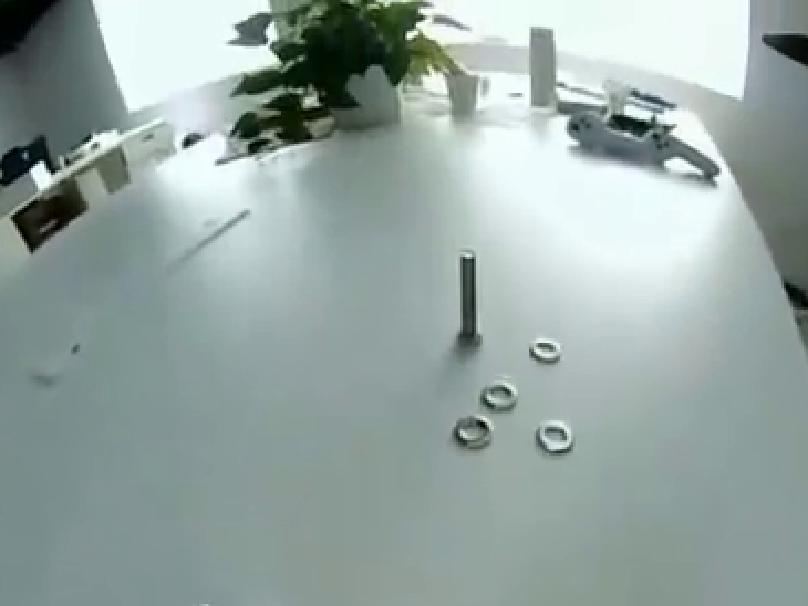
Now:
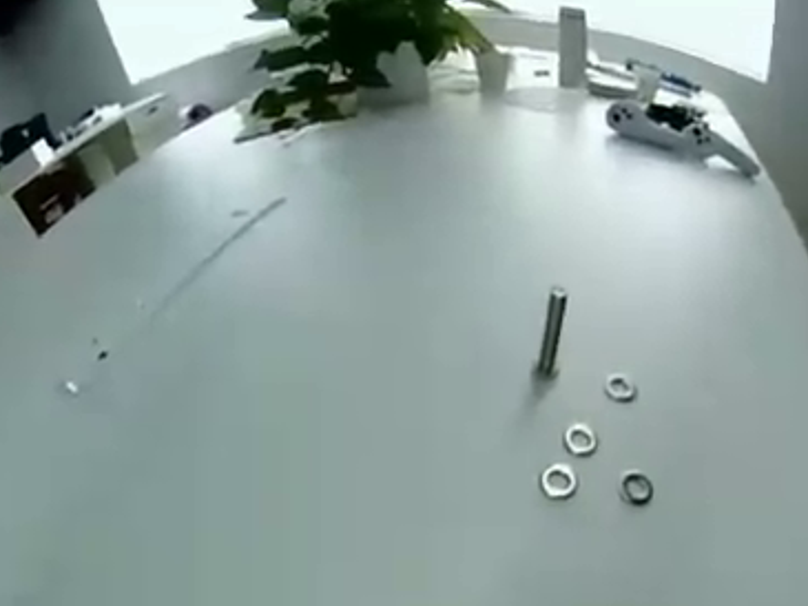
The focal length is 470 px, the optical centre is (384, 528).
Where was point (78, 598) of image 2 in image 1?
[25, 553]
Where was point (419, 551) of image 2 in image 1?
[328, 498]
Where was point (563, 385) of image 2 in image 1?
[486, 348]
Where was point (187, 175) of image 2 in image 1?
[166, 191]
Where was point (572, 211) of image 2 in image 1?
[521, 209]
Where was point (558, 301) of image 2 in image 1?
[469, 263]
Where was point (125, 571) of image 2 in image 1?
[67, 527]
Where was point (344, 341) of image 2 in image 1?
[284, 324]
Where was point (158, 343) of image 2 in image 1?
[124, 335]
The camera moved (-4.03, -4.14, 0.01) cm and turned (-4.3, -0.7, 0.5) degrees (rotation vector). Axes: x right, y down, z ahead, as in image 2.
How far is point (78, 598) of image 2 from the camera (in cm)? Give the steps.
In image 1: (25, 553)
Lens distortion: too large to triangulate
Depth by eye ≈ 23.3 cm
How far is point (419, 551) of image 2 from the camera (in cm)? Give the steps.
In image 1: (328, 498)
Lens distortion: small
Without the rotation = (328, 498) rotated by (4.3, 0.7, -0.5) degrees = (333, 463)
Disparity in y = 463 − 551 = -88 px
Pixels from centre = 463 − 528 = -65 px
Depth = (focal length × move down − pixels from centre × move ahead) ÷ disparity = (470 × (-4.14) − (-65) × 0.01) ÷ (-88) = (-1945.8 − (-0.65)) ÷ (-88) = -1945.15 ÷ (-88) = 22.1 cm
